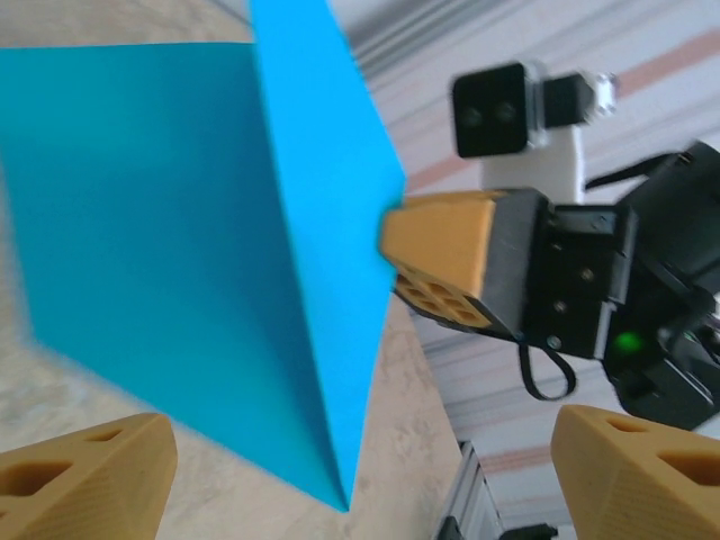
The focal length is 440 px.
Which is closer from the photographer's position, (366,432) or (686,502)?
(686,502)

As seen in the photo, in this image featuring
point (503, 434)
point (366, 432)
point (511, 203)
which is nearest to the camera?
point (511, 203)

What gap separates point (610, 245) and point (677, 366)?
11.7 centimetres

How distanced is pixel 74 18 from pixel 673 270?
0.443 m

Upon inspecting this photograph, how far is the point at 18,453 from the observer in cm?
7.3

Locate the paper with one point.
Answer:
(203, 225)

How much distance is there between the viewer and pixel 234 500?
0.306m

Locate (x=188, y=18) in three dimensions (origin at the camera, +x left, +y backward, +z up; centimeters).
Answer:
(18.3, -47.4, 27.2)

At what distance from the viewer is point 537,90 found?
0.198m

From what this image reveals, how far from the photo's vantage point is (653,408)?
0.252 meters

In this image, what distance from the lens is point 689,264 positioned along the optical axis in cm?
22.6

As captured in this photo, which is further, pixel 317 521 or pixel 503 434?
pixel 503 434

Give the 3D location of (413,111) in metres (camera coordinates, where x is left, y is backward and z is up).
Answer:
(-0.102, -0.775, 0.275)

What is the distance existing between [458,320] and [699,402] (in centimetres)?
16.9

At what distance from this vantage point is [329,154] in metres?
0.133

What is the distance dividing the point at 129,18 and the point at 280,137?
1.233ft

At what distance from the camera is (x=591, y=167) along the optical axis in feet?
2.220

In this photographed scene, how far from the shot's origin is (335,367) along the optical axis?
0.506 feet
